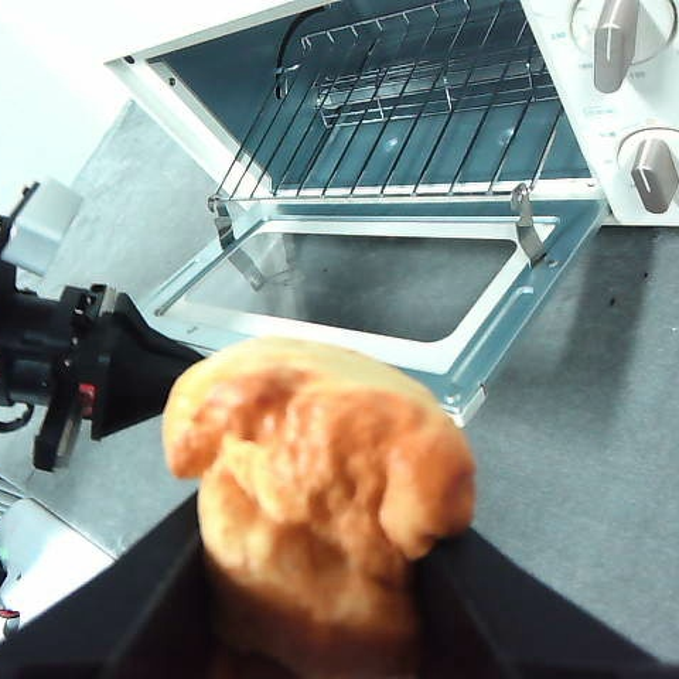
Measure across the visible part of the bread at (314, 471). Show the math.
True size ≈ 4.5 cm
Opposite edges: (248, 648), (359, 354)
Apparent size = √((359 − 248)² + (648 − 354)²) = 314 px
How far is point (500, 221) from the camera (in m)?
0.377
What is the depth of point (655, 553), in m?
0.277
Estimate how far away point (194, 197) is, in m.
0.680
